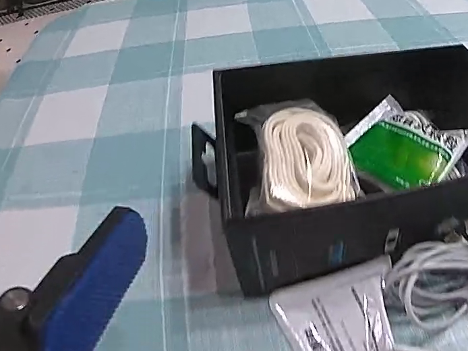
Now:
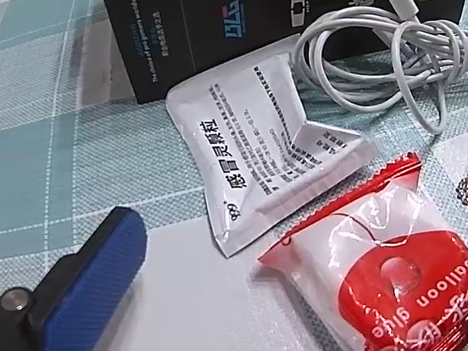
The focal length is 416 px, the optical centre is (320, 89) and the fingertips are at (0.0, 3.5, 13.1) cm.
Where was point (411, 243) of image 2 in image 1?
out of view
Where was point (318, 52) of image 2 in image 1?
[408, 289]
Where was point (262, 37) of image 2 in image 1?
[358, 258]
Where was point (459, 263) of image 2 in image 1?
out of view
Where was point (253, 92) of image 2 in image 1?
[349, 308]
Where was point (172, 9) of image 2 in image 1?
[286, 249]
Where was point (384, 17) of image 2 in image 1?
[464, 257]
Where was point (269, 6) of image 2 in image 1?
[367, 241]
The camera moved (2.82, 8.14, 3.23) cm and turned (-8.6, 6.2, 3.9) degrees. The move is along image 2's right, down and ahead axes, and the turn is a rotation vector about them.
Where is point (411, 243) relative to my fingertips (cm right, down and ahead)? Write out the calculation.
In image 1: out of view, so can't triangulate
Depth by eye ~ 11.9 cm
Right of the camera ~ 2.8 cm
Down from the camera ~ 4.7 cm
From the fingertips = (right, down, depth) - fingertips = (2.8, 4.7, 11.9) - (0.0, 3.5, 13.1) = (2.8, 1.2, -1.2) cm
Between the fingers? maybe
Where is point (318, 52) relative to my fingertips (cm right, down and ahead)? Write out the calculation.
In image 1: (408, 289)
Lens distortion: too large to triangulate
Depth by eye ~ 16.8 cm
Right of the camera = (x - centre x) * depth / focal length = (318 - 320) * 16.8 / 416 = -0.1 cm
Down from the camera = (y - centre y) * depth / focal length = (52 - 89) * 16.8 / 416 = -1.5 cm
From the fingertips = (right, down, depth) - fingertips = (-0.1, -1.5, 16.8) - (0.0, 3.5, 13.1) = (-0.1, -5.0, 3.7) cm
Between the fingers? no
